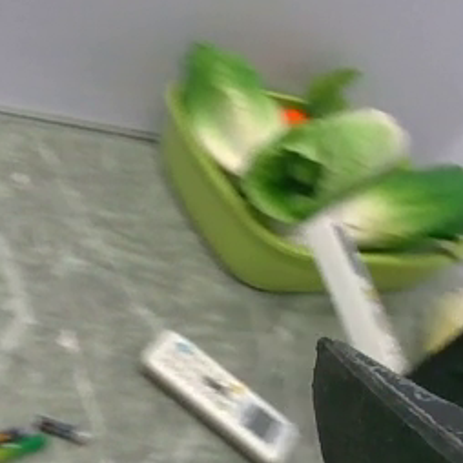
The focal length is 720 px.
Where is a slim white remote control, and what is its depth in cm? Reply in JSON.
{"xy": [208, 390], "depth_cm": 56.2}
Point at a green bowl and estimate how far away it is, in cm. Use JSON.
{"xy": [257, 257], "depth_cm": 67.6}
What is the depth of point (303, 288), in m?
0.734
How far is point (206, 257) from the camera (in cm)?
72.4
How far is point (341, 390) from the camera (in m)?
0.133
